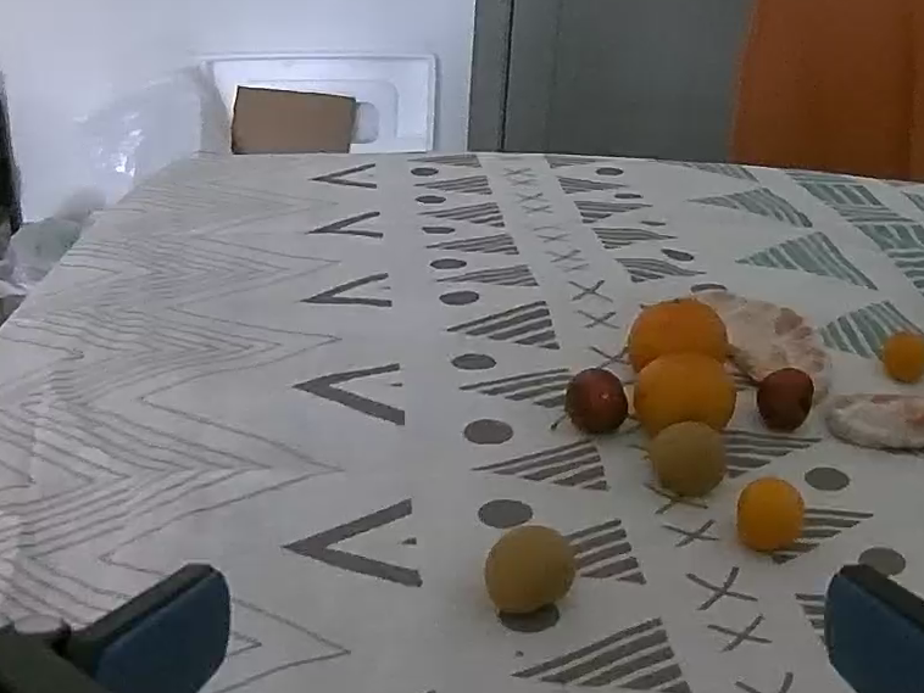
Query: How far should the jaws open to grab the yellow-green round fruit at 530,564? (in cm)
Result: The yellow-green round fruit at 530,564: about 2.8 centimetres.
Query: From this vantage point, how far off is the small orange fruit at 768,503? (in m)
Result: The camera is 0.296 metres from the small orange fruit at 768,503.
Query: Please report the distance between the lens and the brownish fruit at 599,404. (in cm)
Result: The brownish fruit at 599,404 sits about 34.6 centimetres away.
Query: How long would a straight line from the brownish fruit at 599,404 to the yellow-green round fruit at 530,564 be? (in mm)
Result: ~96 millimetres
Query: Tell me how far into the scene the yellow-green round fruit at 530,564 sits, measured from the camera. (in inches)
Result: That's 10.4 inches.
